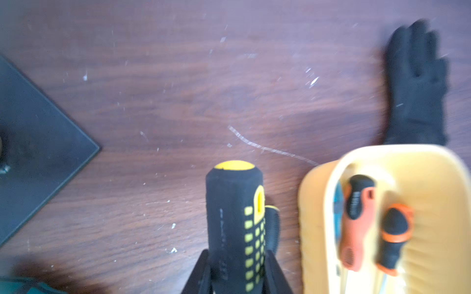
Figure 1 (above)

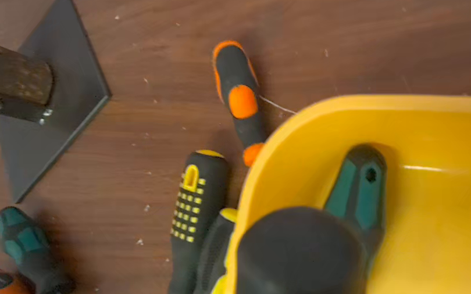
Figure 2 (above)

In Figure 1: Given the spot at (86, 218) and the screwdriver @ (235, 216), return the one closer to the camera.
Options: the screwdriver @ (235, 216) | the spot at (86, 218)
the screwdriver @ (235, 216)

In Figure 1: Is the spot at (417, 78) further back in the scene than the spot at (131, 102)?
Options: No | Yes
Yes

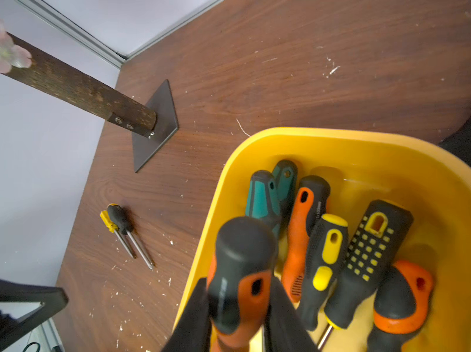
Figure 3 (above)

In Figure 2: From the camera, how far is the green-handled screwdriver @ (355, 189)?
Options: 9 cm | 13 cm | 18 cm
18 cm

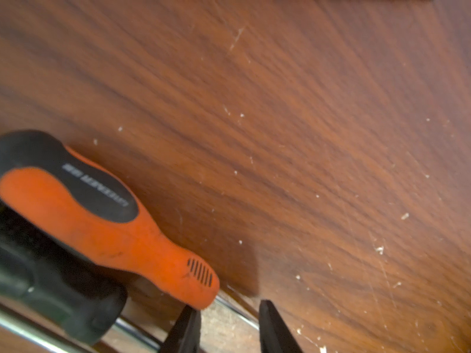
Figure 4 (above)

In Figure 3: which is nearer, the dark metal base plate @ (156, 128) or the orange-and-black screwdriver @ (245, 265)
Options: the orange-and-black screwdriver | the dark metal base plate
the orange-and-black screwdriver

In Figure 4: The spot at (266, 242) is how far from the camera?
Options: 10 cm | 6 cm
10 cm

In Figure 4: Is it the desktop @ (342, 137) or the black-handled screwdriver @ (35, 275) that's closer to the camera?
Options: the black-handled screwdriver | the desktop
the black-handled screwdriver

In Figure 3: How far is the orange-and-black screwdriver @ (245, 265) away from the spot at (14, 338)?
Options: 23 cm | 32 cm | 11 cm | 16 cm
23 cm

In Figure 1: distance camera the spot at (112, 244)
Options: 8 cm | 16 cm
16 cm

